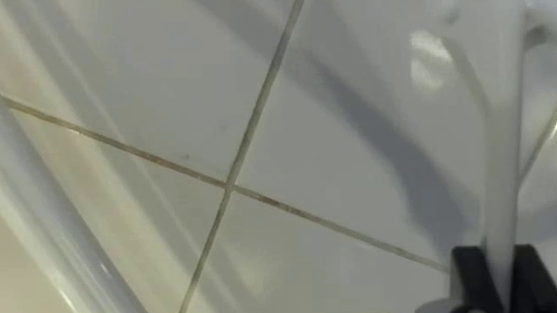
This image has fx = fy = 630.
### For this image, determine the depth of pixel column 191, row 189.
About 26.7 centimetres

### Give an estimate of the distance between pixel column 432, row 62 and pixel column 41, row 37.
About 14.6 centimetres

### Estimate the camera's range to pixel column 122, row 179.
About 26.7 centimetres

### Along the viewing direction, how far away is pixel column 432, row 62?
About 24.7 centimetres

